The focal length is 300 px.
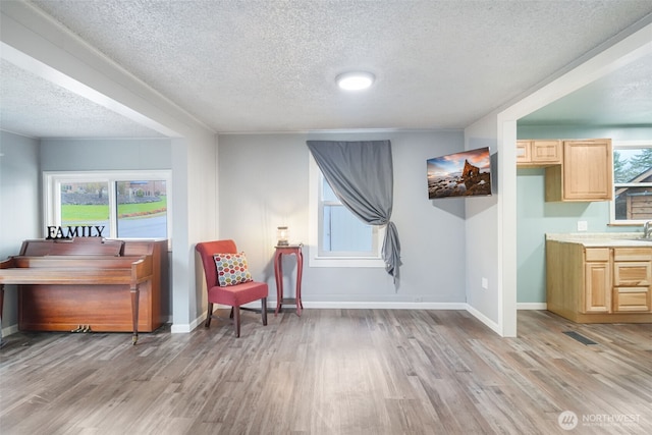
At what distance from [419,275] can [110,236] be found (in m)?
4.27

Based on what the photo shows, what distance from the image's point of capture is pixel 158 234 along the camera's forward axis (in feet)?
13.4

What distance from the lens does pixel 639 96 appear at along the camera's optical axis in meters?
3.03

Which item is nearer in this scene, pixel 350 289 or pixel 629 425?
pixel 629 425

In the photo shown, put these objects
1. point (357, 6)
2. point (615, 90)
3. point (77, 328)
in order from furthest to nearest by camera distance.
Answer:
point (77, 328)
point (615, 90)
point (357, 6)

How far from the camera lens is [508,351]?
290 centimetres

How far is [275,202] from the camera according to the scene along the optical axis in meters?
4.30

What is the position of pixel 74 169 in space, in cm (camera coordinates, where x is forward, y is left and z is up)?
(410, 339, 65)

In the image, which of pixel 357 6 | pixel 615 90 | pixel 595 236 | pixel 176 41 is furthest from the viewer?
pixel 595 236

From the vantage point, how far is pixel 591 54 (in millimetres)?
2154

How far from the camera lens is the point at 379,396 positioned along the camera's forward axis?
219 centimetres

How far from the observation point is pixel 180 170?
137 inches

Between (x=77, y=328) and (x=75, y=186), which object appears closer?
(x=77, y=328)

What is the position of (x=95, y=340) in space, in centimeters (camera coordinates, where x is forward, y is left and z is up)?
(325, 247, -132)

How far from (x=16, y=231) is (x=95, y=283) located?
1671 millimetres

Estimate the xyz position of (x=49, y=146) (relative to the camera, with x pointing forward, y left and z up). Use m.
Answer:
(4.09, 3.73, 0.96)

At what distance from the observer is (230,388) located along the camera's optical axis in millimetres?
2320

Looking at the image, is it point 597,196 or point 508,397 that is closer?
point 508,397

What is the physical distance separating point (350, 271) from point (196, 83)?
2.94 meters

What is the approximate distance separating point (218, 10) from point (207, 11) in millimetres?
65

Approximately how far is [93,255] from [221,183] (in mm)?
1713

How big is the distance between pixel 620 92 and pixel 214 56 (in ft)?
12.2

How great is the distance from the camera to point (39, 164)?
407 centimetres
